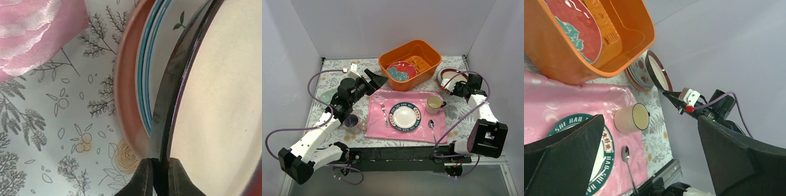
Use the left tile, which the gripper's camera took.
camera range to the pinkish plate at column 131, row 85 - 24.6 centimeters
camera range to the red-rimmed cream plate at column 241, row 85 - 21.3 centimeters
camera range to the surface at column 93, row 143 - 26.2 centimeters
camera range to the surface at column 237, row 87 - 21.0 centimeters
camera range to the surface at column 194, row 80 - 17.6 centimeters
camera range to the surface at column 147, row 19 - 23.8 centimeters
